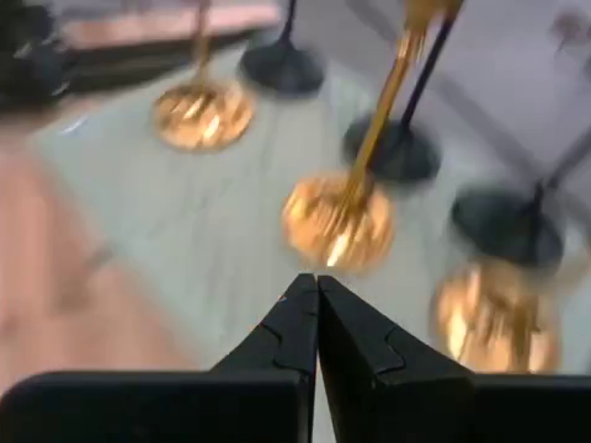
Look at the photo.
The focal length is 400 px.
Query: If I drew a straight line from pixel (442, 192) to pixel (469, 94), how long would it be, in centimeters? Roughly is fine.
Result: 217cm
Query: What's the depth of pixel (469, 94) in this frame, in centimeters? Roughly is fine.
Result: 217cm
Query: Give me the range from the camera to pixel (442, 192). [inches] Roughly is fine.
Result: 11in
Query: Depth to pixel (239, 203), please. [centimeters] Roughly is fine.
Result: 24cm
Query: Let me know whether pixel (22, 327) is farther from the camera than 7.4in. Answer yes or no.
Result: yes
